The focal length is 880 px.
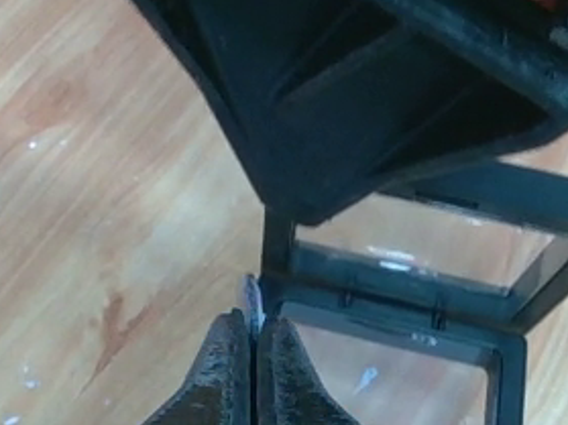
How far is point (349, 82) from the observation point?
0.129 m

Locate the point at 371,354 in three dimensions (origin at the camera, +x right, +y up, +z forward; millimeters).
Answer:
(24, -40, 245)

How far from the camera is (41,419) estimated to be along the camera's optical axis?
229 millimetres

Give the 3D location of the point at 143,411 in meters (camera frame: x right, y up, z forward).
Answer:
(-0.038, -0.053, 0.233)

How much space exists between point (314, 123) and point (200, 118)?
13.7 centimetres

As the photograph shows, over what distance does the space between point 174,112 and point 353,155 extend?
0.451ft

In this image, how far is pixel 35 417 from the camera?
229mm

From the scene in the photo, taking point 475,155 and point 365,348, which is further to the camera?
point 365,348

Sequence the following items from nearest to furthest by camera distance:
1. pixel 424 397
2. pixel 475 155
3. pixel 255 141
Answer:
pixel 475 155 < pixel 255 141 < pixel 424 397

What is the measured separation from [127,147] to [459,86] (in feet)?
0.524

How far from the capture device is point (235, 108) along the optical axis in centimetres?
14.3

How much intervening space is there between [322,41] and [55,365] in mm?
146

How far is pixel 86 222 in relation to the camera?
0.254m

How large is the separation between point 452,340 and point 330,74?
4.59 inches

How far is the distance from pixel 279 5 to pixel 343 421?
5.6cm

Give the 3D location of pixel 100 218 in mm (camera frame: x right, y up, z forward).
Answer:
(-53, -2, 255)

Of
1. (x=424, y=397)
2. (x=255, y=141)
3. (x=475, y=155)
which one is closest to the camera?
(x=475, y=155)

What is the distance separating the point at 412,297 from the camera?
0.215m

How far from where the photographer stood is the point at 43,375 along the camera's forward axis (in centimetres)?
23.4

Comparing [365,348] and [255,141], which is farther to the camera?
[365,348]

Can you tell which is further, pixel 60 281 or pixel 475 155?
pixel 60 281

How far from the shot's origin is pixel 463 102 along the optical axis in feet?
0.408

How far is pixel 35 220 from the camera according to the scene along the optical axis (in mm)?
253
